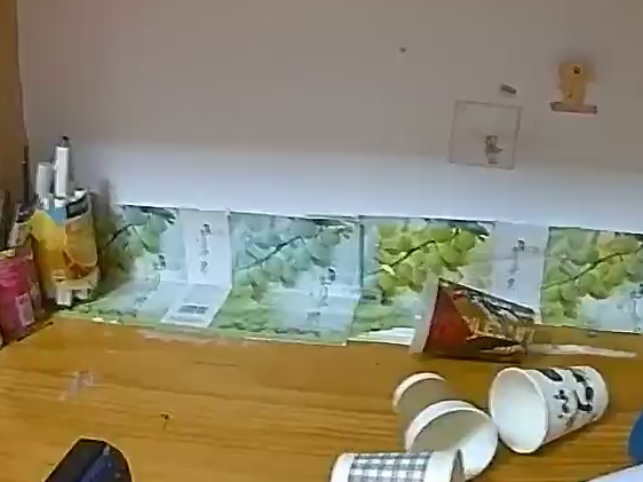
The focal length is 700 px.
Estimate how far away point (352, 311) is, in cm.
79.1
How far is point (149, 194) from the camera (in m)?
0.788
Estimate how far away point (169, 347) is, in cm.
69.6
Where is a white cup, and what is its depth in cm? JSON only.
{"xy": [539, 405], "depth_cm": 55.5}
